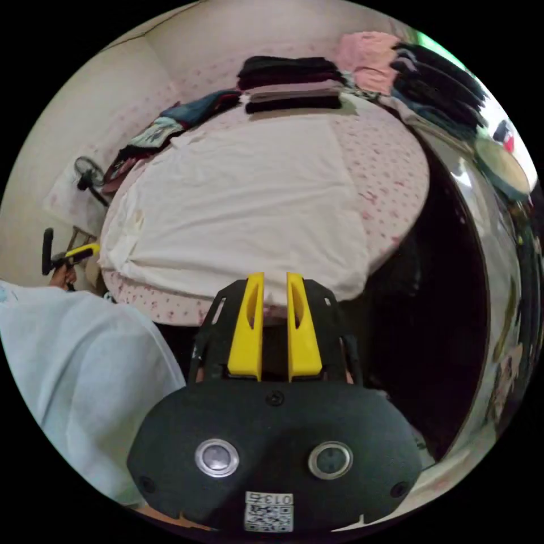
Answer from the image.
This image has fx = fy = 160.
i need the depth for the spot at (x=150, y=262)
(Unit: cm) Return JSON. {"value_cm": 26.0}
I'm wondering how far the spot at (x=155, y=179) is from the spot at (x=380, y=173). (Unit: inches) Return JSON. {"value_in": 23.8}
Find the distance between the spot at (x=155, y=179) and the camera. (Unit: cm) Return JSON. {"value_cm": 36.5}
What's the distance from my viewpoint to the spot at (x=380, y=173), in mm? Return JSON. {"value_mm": 215}
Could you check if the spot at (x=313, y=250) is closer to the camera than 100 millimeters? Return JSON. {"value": false}
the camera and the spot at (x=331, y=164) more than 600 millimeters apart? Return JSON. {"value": false}
